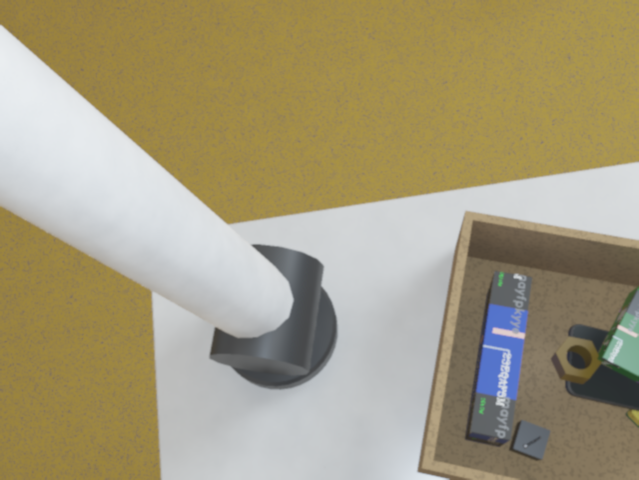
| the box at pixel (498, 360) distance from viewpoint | 72.5 cm |
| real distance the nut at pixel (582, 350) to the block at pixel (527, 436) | 11.0 cm |
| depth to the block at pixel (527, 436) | 75.6 cm |
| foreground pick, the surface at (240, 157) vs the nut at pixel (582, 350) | the nut at pixel (582, 350) |
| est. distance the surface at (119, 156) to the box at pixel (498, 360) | 44.7 cm |
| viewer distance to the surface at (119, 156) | 44.1 cm |
